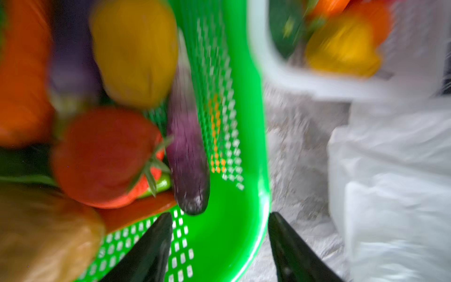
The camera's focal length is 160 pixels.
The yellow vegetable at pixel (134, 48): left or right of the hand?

Going by the photo, left.

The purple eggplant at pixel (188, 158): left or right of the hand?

Going by the photo, left.

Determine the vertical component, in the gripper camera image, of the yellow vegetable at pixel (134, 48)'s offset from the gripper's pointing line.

8.7 centimeters up in the wrist view.

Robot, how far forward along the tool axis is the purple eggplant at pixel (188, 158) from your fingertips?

6.7 centimeters.

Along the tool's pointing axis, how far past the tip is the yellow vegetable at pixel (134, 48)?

Approximately 6.1 centimeters.

